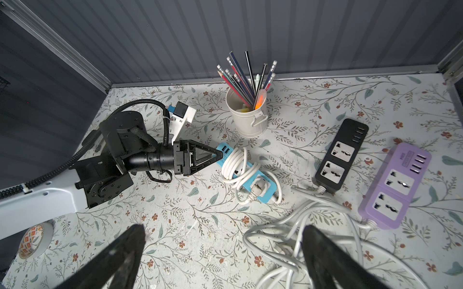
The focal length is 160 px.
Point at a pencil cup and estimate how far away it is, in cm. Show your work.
Pixel: (251, 122)
Edges: (232, 114), (266, 109)
Span in the image = √((266 - 232)² + (114 - 109)²) = 34 px
Actual span ≈ 7.9 cm
Depth = focal length · actual span / span in the image = 160 · 7.9 / 34 = 37.2 cm
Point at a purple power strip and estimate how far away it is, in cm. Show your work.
Pixel: (389, 195)
Edges: (376, 222), (414, 146)
Span in the image = √((414 - 376)² + (222 - 146)²) = 85 px
Actual span ≈ 15.8 cm
Depth = focal length · actual span / span in the image = 160 · 15.8 / 85 = 29.7 cm
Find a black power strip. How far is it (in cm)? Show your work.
Pixel: (344, 147)
Edges: (325, 187), (357, 121)
Span in the image = √((357 - 325)² + (187 - 121)²) = 73 px
Actual span ≈ 15.9 cm
Depth = focal length · actual span / span in the image = 160 · 15.9 / 73 = 34.8 cm
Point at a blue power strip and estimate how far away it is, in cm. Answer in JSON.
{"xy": [225, 148], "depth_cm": 38.4}
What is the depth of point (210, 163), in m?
0.370
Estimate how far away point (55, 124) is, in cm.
63.4
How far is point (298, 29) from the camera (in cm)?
40.5
